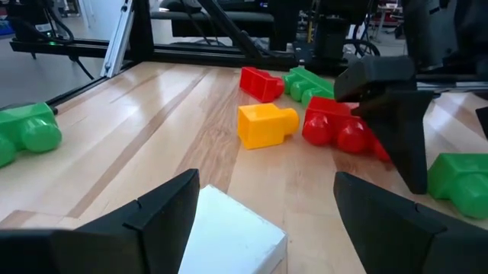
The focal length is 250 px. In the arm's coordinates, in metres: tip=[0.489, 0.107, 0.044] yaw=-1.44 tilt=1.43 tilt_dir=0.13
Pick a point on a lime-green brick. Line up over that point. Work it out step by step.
Lime-green brick: pixel (458, 171)
Going straight down, the gripper lands at: (263, 239)
Offset right in the picture ≈ 0.136 m
Offset up in the picture ≈ 0.050 m
Picture right, in the arm's axes = (cos(yaw), sin(yaw)) = (cos(-1.44), sin(-1.44)) = (0.130, -0.991)
Picture up, in the arm's axes = (-sin(yaw), cos(yaw)) = (0.991, 0.130)
Move = offset right * picture right + offset up * picture up = 0.136 * (0.130, -0.991) + 0.050 * (0.991, 0.130) = (0.067, -0.128) m
New position = tip + move = (0.489, 0.107) + (0.067, -0.128) = (0.556, -0.021) m
Length of the move = sqrt(0.067^2 + (-0.128)^2) = 0.144 m
Lined up already (within 0.02 m)? 0.144 >= 0.02, so no
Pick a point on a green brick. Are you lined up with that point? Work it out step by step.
Green brick: pixel (306, 86)
Going straight down, the gripper lands at: (263, 239)
Offset right in the picture ≈ 0.068 m
Offset up in the picture ≈ 0.226 m
Picture right, in the arm's axes = (cos(yaw), sin(yaw)) = (cos(-1.44), sin(-1.44)) = (0.130, -0.991)
Picture up, in the arm's axes = (-sin(yaw), cos(yaw)) = (0.991, 0.130)
Move = offset right * picture right + offset up * picture up = 0.068 * (0.130, -0.991) + 0.226 * (0.991, 0.130) = (0.233, -0.038) m
New position = tip + move = (0.489, 0.107) + (0.233, -0.038) = (0.722, 0.069) m
Length of the move = sqrt(0.233^2 + (-0.038)^2) = 0.236 m
Lined up (within 0.02 m)? 0.236 >= 0.02, so no
